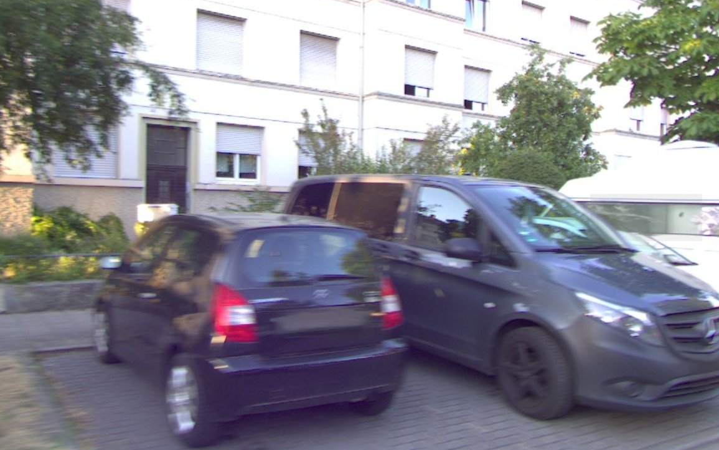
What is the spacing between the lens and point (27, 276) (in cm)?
799

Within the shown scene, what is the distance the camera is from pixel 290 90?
18673 millimetres

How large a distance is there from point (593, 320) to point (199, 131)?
14.1 meters

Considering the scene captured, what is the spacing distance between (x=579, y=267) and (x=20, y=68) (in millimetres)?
7842

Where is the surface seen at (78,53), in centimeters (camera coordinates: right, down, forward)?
(-418, -245, 871)

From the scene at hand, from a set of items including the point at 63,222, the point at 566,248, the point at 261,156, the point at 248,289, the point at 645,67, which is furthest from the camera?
the point at 261,156

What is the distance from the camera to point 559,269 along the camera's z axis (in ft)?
16.0

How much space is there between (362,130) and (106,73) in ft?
37.4

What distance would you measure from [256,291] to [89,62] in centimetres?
726

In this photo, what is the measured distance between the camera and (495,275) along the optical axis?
5.13m

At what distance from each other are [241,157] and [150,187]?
3.19m

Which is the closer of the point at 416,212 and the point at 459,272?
the point at 459,272

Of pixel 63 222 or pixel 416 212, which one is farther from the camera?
pixel 63 222

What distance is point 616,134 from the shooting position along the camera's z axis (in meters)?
29.2

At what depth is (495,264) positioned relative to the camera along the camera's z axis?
203 inches

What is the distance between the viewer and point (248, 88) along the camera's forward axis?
17.7 m

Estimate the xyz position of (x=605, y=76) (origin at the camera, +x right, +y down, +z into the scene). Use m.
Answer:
(4.35, -2.56, 11.48)

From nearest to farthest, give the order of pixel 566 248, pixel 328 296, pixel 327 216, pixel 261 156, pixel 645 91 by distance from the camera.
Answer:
pixel 328 296, pixel 327 216, pixel 566 248, pixel 645 91, pixel 261 156

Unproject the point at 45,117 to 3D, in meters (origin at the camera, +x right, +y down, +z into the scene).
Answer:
(-5.48, -1.80, 10.14)

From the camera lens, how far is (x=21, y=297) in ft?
25.7

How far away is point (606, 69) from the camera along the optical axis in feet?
36.4

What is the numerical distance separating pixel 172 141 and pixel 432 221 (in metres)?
12.1

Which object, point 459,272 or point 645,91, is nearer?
point 459,272
